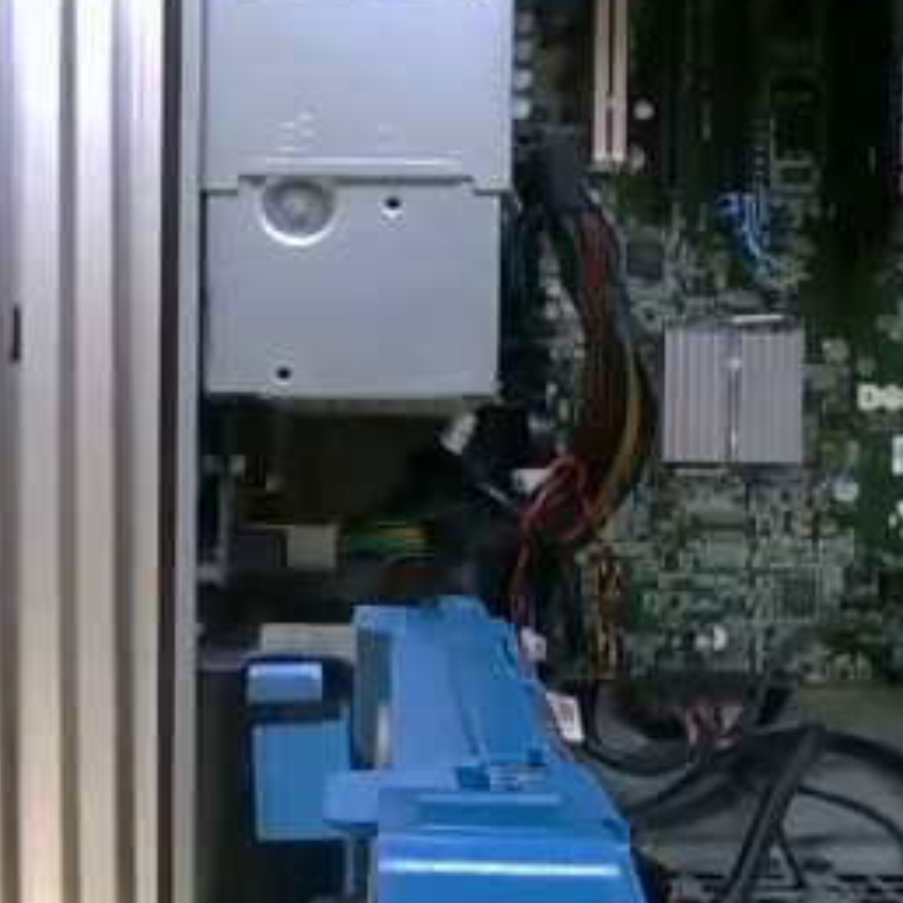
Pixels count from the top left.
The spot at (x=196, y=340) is 165 millimeters above the work surface.
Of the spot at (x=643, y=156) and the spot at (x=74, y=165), the spot at (x=74, y=165) is lower.
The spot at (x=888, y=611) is 16 millimeters above the work surface.
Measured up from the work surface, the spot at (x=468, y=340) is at 161 millimeters.
